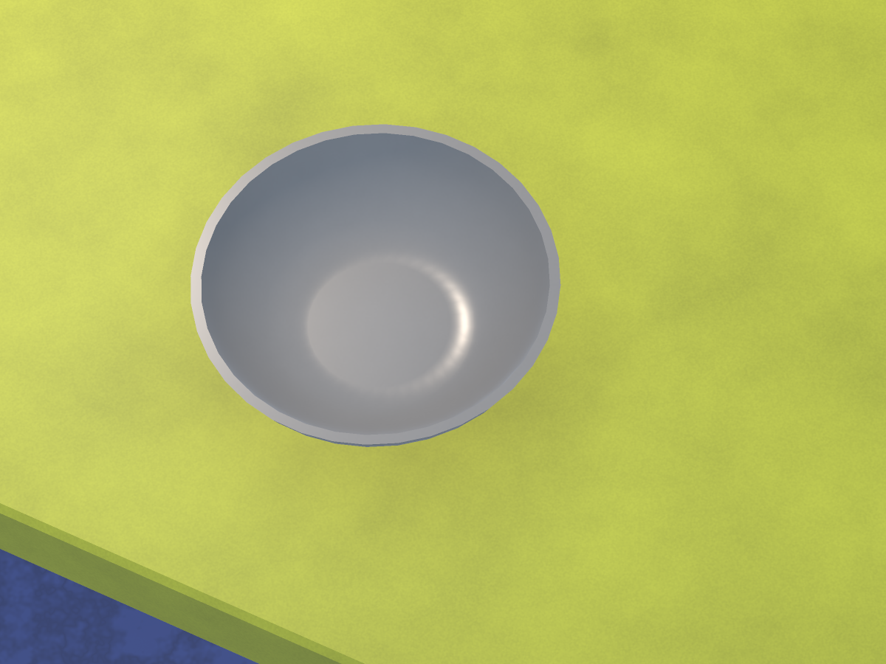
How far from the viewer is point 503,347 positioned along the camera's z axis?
1.070 m

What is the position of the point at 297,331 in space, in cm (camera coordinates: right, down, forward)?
(-4.2, 0.0, 108.2)

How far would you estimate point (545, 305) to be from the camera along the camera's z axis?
1.058 metres

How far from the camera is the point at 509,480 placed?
1062 millimetres

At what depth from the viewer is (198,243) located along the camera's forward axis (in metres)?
1.069

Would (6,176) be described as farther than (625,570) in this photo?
Yes

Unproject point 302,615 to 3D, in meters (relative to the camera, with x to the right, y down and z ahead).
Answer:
(-0.039, 0.078, 1.043)

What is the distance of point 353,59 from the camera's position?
1132mm

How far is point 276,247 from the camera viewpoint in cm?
108.9

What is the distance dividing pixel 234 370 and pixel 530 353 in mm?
82

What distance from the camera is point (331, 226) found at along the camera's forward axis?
1.095m

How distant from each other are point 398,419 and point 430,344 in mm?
28

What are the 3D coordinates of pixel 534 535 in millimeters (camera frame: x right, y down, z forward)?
(25, 56, 1053)

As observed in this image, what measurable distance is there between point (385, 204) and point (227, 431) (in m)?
0.082

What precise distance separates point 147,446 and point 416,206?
105 mm

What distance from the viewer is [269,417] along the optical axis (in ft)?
3.415

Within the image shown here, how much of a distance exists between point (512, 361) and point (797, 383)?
8.3 cm

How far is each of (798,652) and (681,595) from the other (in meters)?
0.036

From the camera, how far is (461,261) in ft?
3.577
